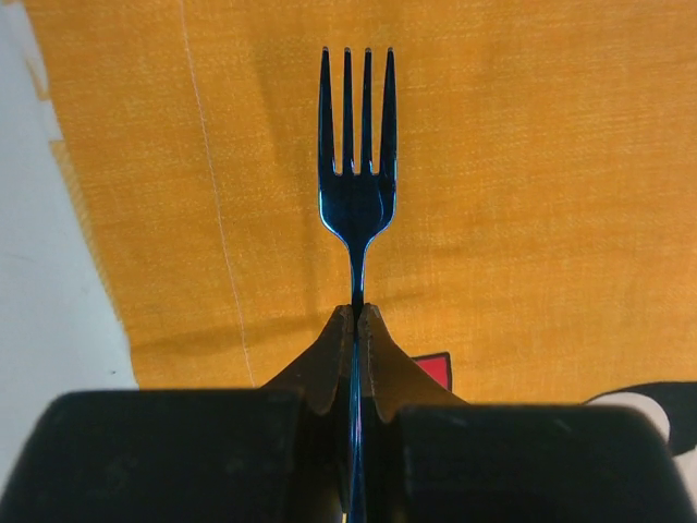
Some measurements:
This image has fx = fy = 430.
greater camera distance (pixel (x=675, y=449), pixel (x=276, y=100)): Pixel (x=675, y=449).
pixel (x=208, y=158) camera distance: 15.3 centimeters.
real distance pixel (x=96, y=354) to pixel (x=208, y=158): 9.9 centimeters.
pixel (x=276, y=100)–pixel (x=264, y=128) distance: 1.0 centimeters.
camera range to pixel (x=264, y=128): 15.0 centimeters.
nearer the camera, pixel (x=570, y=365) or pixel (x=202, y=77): Pixel (x=202, y=77).
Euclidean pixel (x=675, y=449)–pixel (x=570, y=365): 9.7 centimeters.
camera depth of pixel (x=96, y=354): 17.9 centimeters.
